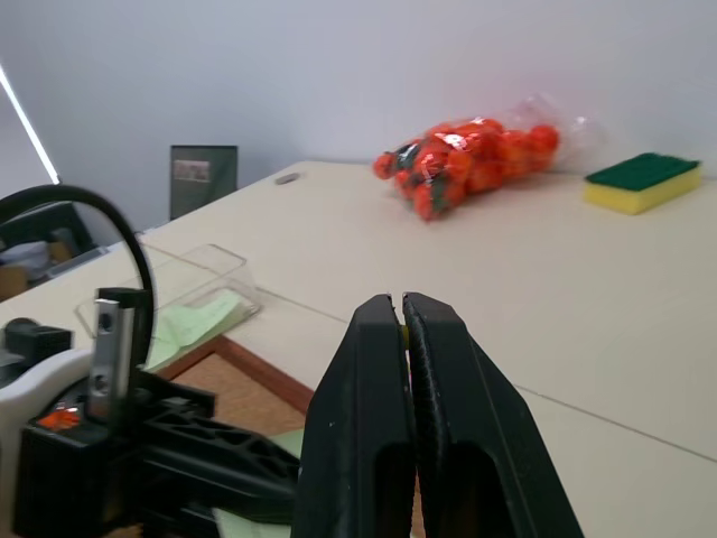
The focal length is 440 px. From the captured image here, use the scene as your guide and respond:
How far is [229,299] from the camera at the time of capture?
0.418 meters

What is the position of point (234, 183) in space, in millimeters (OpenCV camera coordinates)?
(-260, -188, 970)

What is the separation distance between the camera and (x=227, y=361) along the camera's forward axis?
35.5 centimetres

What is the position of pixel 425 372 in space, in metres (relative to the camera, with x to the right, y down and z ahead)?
(0.011, 0.017, 0.070)

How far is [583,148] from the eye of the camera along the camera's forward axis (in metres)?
0.547

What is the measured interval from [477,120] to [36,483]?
0.539 metres

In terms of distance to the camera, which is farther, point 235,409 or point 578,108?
point 578,108

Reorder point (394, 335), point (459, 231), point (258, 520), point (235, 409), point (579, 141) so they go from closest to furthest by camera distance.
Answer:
point (394, 335) → point (258, 520) → point (235, 409) → point (459, 231) → point (579, 141)

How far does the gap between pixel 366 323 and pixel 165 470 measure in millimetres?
92

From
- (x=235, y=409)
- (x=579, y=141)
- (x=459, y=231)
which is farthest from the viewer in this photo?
(x=579, y=141)

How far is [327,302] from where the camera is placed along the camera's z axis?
0.430 metres

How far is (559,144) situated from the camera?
0.556 m

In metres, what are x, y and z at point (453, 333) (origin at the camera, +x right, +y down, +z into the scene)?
(0.017, 0.011, 0.075)

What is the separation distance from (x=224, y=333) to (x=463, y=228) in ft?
0.929

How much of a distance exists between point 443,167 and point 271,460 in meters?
0.447

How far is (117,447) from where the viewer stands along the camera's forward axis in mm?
126

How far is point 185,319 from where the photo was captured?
1.300 feet

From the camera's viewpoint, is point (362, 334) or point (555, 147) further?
point (555, 147)

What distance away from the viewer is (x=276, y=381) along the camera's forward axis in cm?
31.9

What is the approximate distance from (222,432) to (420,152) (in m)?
0.461

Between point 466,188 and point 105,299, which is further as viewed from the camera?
point 466,188

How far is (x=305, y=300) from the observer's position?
1.450ft

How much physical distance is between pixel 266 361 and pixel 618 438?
23.8 centimetres
